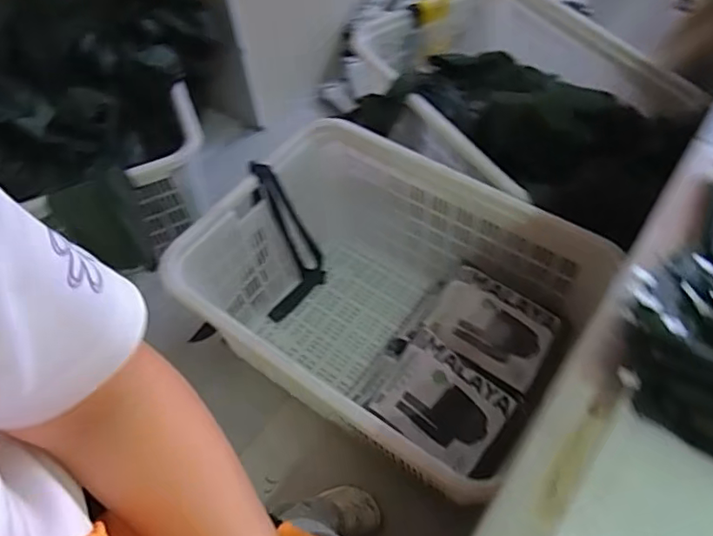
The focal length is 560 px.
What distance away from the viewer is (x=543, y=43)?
5.792 feet

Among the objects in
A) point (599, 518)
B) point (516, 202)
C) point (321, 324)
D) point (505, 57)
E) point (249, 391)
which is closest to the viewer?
point (599, 518)

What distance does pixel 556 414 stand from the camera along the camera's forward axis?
49.0 centimetres

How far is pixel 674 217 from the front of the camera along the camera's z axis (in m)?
0.611

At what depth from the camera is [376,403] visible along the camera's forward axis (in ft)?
3.668

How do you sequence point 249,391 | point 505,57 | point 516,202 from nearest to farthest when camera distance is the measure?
point 516,202, point 249,391, point 505,57

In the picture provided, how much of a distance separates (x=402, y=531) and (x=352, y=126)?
0.897m

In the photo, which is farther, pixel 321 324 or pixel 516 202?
pixel 321 324

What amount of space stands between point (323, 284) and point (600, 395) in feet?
3.563

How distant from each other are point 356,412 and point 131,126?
0.978 m

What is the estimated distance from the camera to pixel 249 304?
144.1 cm

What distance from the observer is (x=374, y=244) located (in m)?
1.502

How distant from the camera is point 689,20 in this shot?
1.355 m

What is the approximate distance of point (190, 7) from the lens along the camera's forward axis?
5.036 feet

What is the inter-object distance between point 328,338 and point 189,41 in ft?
2.835

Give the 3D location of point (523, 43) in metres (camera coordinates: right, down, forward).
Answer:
(0.536, -0.720, 1.781)

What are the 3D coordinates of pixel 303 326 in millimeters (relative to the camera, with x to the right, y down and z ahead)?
(-141, 155, 1469)

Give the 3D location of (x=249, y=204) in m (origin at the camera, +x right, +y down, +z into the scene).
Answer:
(-0.249, -0.146, 1.287)

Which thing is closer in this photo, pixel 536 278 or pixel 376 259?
pixel 536 278

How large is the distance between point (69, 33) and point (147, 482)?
1.463m

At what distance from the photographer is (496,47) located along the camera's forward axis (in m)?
1.804

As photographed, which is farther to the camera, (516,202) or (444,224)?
(444,224)

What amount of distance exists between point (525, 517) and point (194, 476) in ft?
0.867
